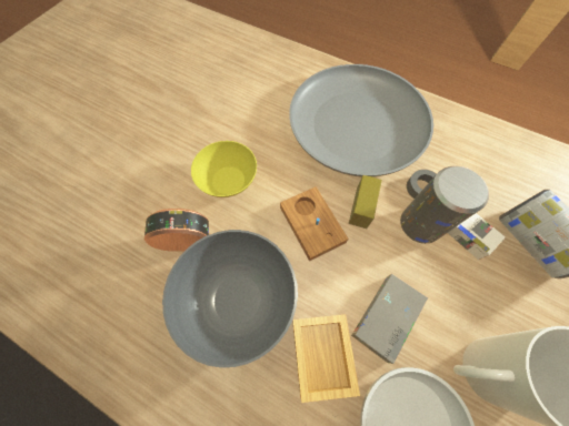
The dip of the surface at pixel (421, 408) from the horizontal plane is 0 deg.
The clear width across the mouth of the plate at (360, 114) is 245 millimetres.
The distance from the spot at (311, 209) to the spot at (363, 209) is 83 millimetres.
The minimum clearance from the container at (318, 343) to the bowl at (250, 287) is 11 millimetres.
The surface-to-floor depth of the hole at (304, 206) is 14 millimetres.
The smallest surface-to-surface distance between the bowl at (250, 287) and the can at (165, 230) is 7 millimetres.
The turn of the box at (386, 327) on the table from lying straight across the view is 53 deg.
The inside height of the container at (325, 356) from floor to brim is 21 millimetres.
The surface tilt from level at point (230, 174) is 0 deg.
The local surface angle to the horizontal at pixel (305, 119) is 21 deg.
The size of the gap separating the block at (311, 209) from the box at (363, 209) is 19 millimetres.
